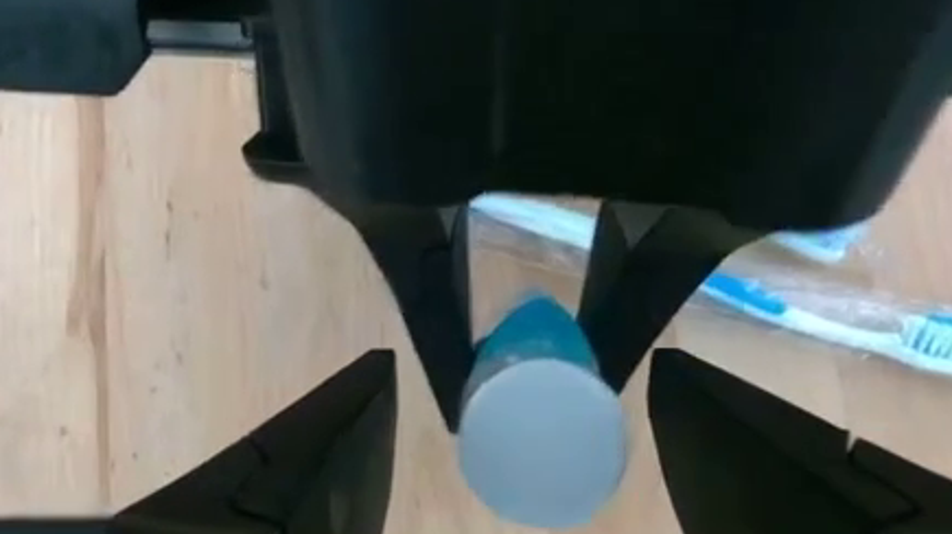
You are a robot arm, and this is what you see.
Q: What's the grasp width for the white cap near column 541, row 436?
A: 21mm.
